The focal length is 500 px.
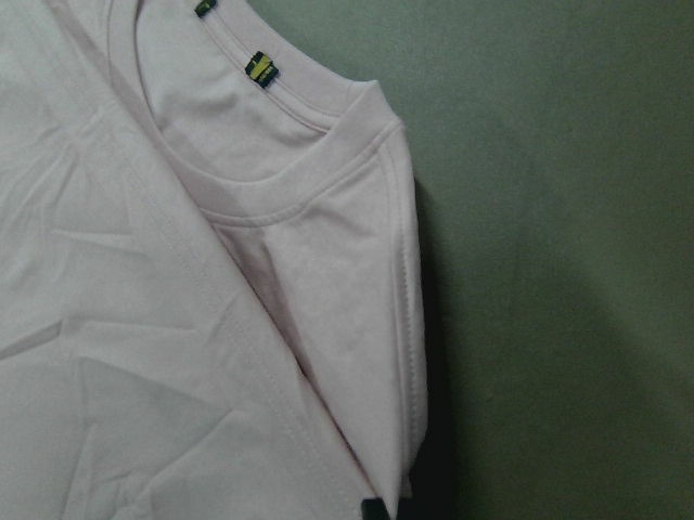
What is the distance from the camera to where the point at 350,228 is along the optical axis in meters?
0.206

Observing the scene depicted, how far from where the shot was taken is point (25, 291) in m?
0.254

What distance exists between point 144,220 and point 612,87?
0.693ft

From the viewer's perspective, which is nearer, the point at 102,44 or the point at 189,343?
the point at 189,343

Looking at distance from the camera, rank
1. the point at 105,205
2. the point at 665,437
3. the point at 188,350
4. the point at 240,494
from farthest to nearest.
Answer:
1. the point at 105,205
2. the point at 188,350
3. the point at 240,494
4. the point at 665,437

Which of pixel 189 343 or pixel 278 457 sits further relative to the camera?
pixel 189 343

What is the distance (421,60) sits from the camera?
0.711 ft

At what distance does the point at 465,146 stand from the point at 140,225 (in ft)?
0.507

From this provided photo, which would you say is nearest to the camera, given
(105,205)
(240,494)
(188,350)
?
(240,494)

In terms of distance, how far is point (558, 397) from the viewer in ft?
0.620

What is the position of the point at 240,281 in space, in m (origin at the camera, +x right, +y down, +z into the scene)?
(-0.047, 0.010, 0.219)

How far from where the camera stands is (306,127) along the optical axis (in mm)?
224

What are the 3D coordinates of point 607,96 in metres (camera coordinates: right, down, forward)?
(0.102, -0.064, 0.197)

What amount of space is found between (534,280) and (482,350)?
34mm

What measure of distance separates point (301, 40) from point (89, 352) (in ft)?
0.588

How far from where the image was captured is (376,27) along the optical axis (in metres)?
0.223

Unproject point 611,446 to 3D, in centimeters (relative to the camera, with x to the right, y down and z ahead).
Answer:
(9.6, 6.9, 18.3)

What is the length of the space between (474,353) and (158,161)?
169mm

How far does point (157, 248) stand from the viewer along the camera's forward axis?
236mm

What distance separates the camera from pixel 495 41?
21.0 centimetres

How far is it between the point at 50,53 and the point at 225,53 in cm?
10.5

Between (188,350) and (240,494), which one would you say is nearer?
(240,494)

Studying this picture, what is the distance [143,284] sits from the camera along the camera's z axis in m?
0.238
